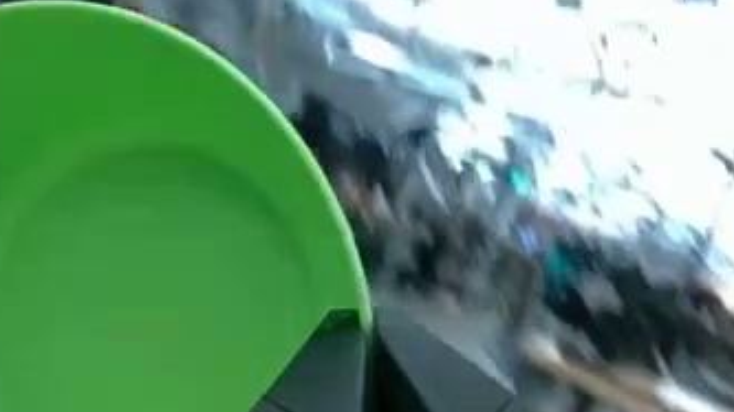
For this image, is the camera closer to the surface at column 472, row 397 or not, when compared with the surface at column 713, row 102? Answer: yes
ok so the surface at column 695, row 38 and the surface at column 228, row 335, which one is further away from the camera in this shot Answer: The surface at column 695, row 38 sits farther back.
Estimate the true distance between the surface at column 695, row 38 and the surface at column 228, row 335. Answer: Approximately 4.27 m.
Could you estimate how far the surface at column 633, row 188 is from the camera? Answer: The surface at column 633, row 188 sits about 4.09 m away.
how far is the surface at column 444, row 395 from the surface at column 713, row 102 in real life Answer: Around 4.20 m, point to point.
